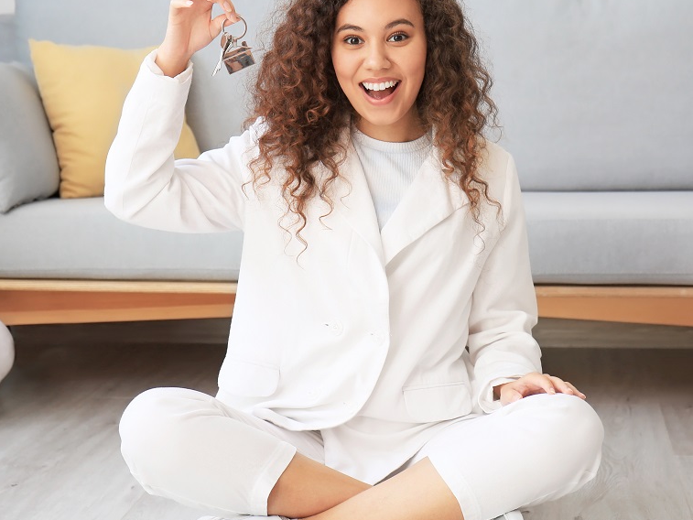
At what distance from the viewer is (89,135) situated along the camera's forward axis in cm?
240

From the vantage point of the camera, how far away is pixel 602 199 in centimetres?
237

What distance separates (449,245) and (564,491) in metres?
0.37

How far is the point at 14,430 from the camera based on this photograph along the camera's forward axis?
2.11 metres

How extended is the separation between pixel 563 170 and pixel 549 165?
35 millimetres

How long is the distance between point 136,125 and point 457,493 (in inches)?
24.5

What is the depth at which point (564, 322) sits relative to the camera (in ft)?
9.36

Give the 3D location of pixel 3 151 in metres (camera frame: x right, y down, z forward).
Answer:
(-0.70, -0.22, 2.25)

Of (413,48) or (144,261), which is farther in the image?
(144,261)

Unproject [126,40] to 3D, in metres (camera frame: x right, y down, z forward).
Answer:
(-0.53, -0.53, 2.64)

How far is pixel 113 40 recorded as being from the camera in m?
2.64

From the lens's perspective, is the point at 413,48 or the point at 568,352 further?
the point at 568,352

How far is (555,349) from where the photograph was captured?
2.84 meters

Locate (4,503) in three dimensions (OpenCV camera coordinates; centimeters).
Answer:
(-53, 38, 172)

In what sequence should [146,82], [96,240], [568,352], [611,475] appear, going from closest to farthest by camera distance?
[146,82] → [611,475] → [96,240] → [568,352]

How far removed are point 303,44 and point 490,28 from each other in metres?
1.14

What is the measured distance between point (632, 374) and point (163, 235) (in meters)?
1.13

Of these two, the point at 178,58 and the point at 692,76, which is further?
the point at 692,76

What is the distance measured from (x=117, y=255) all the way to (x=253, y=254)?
73 cm

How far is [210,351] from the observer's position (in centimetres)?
284

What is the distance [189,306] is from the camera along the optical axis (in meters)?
2.32

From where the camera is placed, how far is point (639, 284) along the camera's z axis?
216 centimetres

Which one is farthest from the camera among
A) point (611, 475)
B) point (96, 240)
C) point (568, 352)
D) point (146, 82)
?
point (568, 352)
